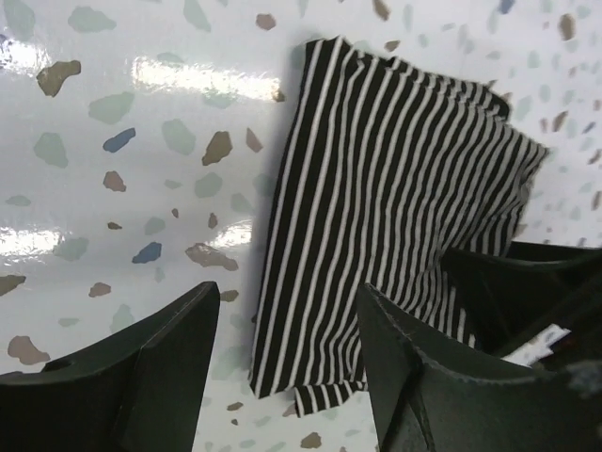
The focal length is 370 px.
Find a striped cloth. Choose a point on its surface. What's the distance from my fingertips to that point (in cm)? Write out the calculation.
Where the fingertips would meet: pixel (286, 289), depth ≈ 14.8 cm
Striped cloth: pixel (406, 167), depth ≈ 23.0 cm
Ahead = object depth - fingertip depth = 23.0 - 14.8 = 8.2 cm
Right of the fingertips ≈ 7.1 cm
Down from the fingertips ≈ -6.3 cm
Distance = sqrt(ahead^2 + right^2 + down^2) = sqrt(8.2^2 + 7.1^2 + (-6.3)^2) = 12.5 cm
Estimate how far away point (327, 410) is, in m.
0.28
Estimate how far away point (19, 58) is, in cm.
14.8
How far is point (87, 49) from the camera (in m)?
0.16
